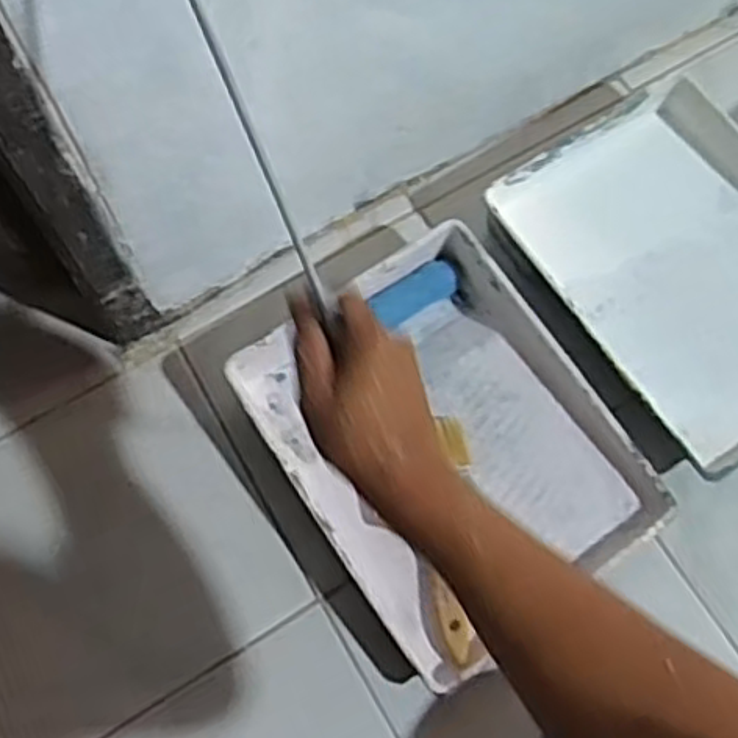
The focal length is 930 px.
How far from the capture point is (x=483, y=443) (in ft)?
3.123

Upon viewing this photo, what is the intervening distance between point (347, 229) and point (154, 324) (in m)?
0.244

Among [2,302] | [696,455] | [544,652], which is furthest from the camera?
[2,302]

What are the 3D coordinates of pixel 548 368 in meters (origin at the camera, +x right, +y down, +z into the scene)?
(0.184, -0.003, 0.954)

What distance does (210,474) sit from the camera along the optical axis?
3.172 feet

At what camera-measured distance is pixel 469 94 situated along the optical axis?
99.0cm

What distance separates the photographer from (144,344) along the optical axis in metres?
1.007

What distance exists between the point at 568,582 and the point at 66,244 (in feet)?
1.705

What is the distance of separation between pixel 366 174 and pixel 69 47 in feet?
1.455

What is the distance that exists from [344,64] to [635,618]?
0.529 metres

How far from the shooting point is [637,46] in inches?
43.21

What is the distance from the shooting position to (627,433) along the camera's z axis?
2.986 feet

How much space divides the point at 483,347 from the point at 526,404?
0.073 meters

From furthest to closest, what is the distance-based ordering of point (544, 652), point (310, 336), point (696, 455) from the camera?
point (696, 455)
point (310, 336)
point (544, 652)

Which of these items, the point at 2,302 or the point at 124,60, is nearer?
the point at 124,60

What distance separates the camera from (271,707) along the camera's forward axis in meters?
0.896

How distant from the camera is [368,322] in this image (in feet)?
1.950

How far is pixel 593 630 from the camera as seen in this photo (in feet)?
1.666

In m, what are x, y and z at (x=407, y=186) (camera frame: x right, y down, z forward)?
(0.045, -0.217, 1.083)

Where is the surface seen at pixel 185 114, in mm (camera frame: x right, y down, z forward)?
(-148, -206, 736)

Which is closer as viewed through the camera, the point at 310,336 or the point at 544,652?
the point at 544,652

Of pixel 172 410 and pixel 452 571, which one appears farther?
pixel 172 410

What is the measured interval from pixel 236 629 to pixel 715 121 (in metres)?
0.750
